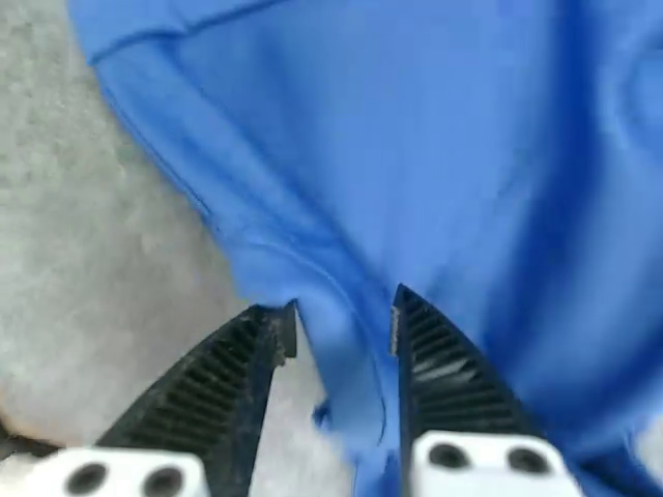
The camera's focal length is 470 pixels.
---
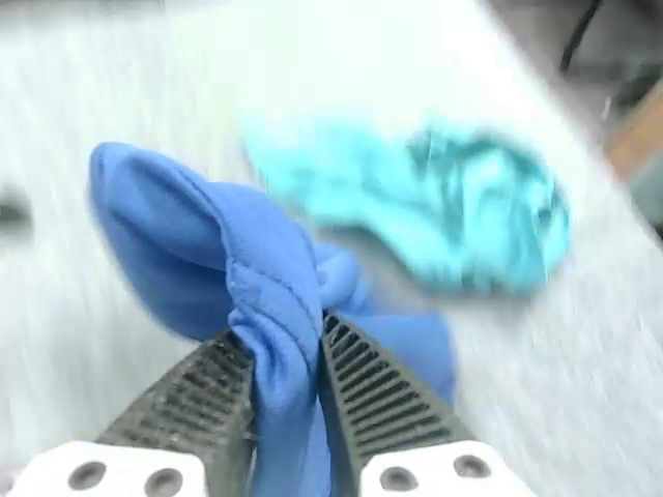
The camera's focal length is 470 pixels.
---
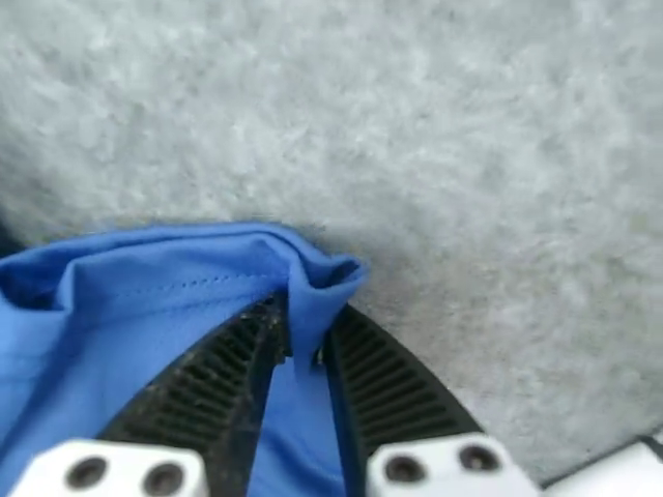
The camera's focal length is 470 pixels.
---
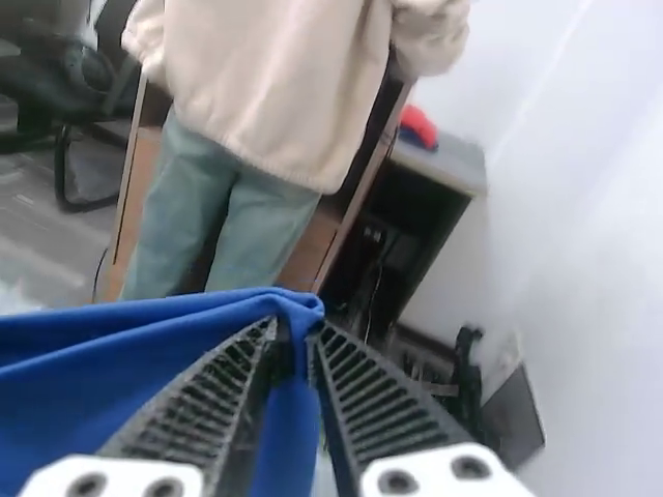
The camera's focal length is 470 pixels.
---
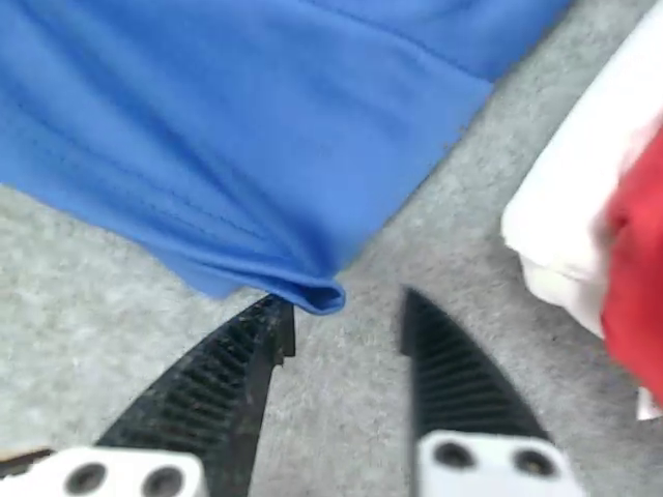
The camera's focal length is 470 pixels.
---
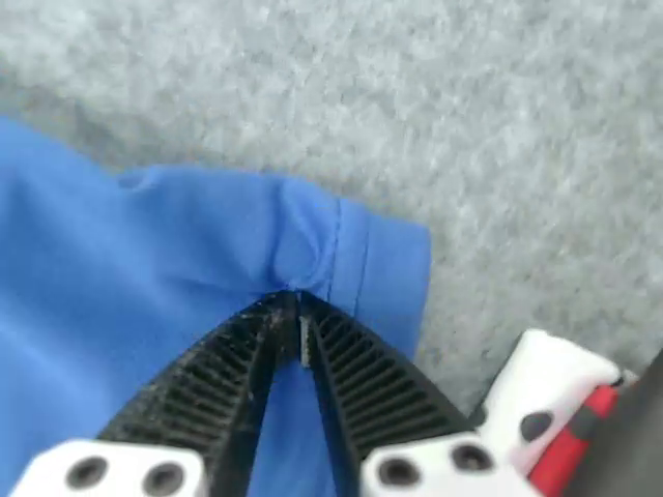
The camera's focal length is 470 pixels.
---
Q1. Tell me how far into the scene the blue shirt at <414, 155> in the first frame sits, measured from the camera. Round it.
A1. 14 cm.

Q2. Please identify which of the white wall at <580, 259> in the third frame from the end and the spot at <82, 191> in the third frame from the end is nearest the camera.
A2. The white wall at <580, 259> in the third frame from the end.

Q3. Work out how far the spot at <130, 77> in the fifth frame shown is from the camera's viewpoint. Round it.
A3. 12 cm.

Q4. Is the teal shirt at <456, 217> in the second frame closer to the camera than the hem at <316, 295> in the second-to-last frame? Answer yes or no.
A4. No.

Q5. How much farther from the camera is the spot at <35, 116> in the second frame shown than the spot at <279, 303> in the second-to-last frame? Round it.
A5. 32 cm.

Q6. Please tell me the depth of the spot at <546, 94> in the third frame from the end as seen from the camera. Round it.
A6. 131 cm.

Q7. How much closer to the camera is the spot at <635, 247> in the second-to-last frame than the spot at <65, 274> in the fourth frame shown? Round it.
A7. 126 cm.

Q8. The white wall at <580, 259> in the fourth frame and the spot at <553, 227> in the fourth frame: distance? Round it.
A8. 15 cm.

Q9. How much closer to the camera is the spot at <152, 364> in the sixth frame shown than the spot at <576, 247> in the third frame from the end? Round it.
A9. 114 cm.

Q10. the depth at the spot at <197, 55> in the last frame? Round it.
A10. 11 cm.

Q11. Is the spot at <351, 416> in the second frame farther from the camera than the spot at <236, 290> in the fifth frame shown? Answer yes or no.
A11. No.

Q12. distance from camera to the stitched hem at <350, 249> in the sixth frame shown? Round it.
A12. 12 cm.

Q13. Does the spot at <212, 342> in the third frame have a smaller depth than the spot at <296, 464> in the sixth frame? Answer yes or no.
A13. Yes.

